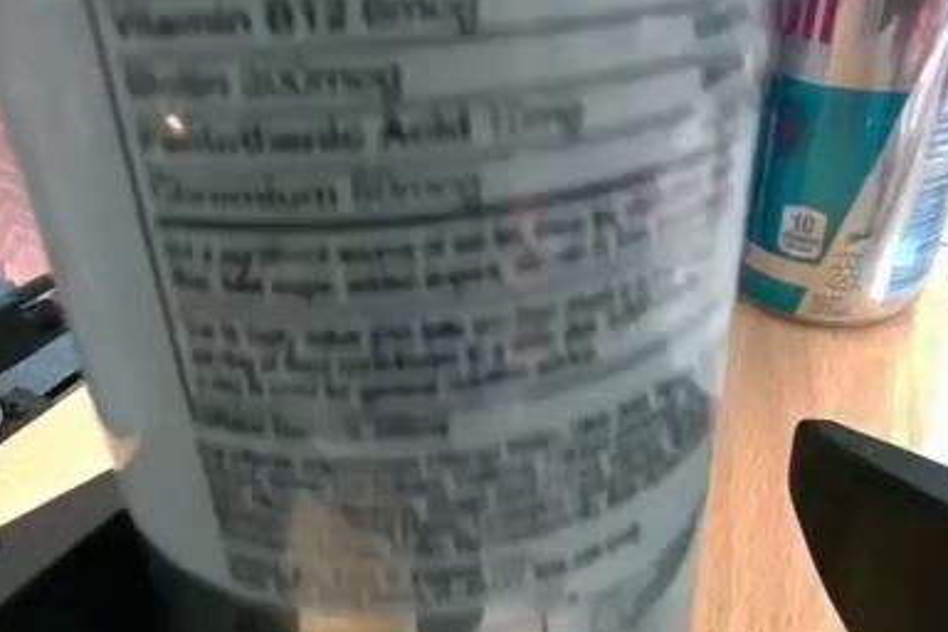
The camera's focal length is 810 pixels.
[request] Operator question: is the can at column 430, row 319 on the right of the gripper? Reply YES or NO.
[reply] NO.
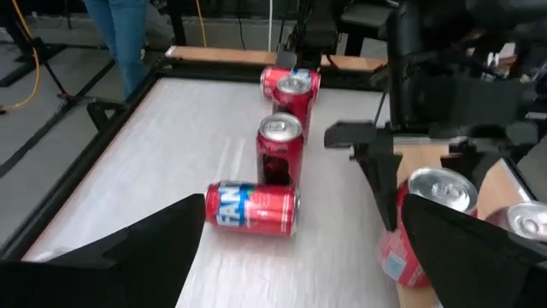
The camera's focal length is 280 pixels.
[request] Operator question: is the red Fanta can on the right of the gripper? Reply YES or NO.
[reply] NO.
